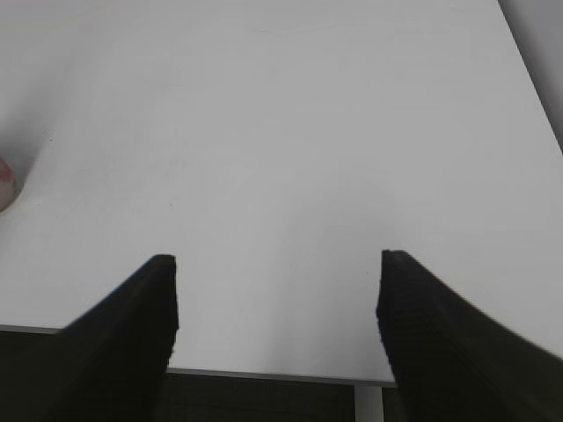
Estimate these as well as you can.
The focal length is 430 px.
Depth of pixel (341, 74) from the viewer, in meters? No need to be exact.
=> approximately 0.52 meters
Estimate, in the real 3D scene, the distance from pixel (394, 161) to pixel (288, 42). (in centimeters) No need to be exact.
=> approximately 23 centimeters
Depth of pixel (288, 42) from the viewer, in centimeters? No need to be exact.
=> approximately 56 centimeters
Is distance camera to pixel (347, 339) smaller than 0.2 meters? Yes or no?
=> no
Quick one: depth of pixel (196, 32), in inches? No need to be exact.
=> approximately 23 inches
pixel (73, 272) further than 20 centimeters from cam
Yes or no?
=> yes
